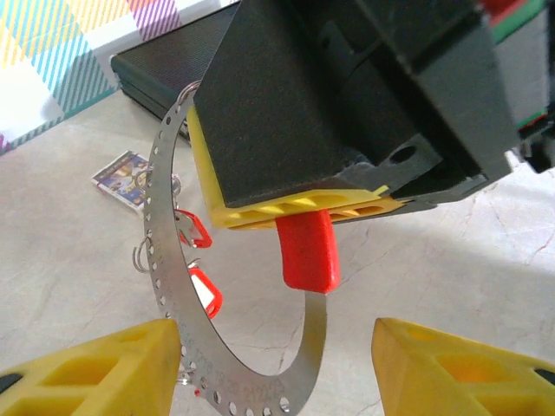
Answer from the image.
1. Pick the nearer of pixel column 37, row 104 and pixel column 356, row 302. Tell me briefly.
Going with pixel column 356, row 302.
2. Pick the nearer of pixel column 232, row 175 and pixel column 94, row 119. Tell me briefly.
Going with pixel column 232, row 175.
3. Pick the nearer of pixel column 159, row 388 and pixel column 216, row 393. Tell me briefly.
Going with pixel column 159, row 388.
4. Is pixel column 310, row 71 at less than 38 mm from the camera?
No.
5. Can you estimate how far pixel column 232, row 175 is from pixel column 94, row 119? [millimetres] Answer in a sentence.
The distance is about 500 mm.
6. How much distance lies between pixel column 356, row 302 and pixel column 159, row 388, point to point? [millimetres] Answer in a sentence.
That's roughly 223 mm.
